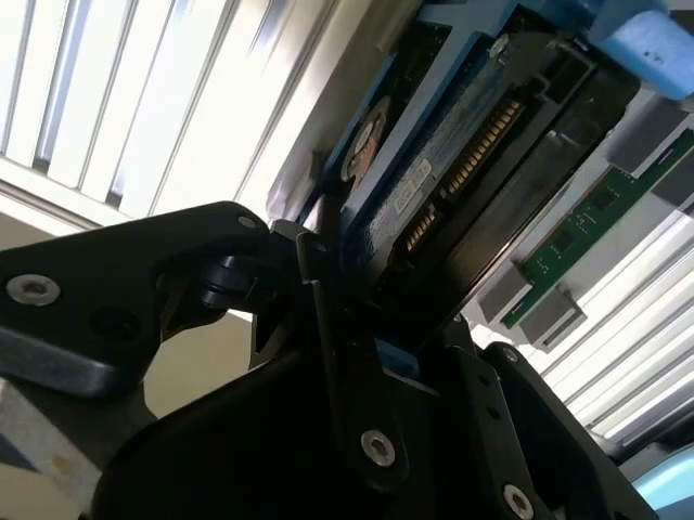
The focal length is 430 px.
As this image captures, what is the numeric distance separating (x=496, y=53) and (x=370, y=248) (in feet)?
0.188

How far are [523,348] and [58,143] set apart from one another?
0.320 meters

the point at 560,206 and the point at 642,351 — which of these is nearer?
the point at 560,206

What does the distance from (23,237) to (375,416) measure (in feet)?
0.921

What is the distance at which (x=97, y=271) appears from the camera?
0.075m

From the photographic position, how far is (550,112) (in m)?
0.086

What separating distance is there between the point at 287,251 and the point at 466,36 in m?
0.073

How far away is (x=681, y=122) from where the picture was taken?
195 mm

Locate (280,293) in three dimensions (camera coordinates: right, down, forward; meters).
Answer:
(-0.016, 0.009, 0.109)

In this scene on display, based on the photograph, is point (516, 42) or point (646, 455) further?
point (646, 455)

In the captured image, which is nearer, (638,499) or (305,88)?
(638,499)

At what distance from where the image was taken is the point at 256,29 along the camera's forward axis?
20.0 centimetres

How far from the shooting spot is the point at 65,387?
0.062 m

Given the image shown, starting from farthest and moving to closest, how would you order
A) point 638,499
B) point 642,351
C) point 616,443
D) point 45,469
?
point 616,443, point 642,351, point 638,499, point 45,469

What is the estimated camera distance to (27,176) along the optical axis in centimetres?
24.1

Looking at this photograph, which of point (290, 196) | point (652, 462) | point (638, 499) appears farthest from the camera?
point (652, 462)

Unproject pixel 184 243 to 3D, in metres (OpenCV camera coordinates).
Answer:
(-0.034, -0.003, 0.092)

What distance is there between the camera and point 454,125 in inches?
4.17

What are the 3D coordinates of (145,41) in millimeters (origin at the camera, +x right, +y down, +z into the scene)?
(-95, -103, 204)

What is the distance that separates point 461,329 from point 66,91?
22.5cm

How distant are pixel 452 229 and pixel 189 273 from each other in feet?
0.201

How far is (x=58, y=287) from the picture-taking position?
0.226ft

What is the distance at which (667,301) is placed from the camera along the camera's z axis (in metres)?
0.286
